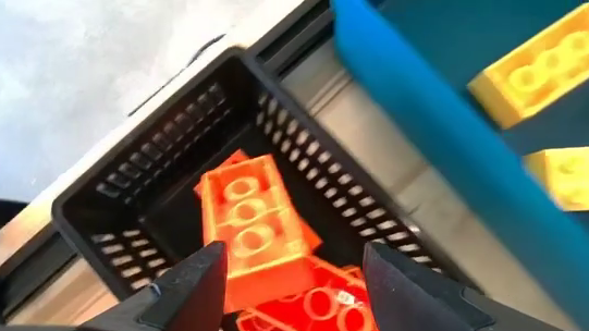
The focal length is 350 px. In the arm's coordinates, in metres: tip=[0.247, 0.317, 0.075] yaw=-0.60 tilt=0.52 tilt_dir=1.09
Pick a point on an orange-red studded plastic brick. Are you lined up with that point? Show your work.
Orange-red studded plastic brick: pixel (249, 227)
Spot straight below the gripper: (300, 259)
Error right in the picture: about -0.020 m
Error up in the picture: about 0.013 m
Picture right, in the arm's axes = (cos(yaw), sin(yaw)) = (cos(-0.60), sin(-0.60)) = (0.825, -0.565)
Picture up, in the arm's axes = (-sin(yaw), cos(yaw)) = (0.565, 0.825)
Move = error right * picture right + error up * picture up = -0.020 * (0.825, -0.565) + 0.013 * (0.565, 0.825) = (-0.009, 0.022) m
Goal = tip + move = (0.247, 0.317) + (-0.009, 0.022) = (0.238, 0.339) m
Distance to move = sqrt((-0.009)^2 + 0.022^2) = 0.024 m
Lined up (within 0.02 m)? 0.024 >= 0.02, so no
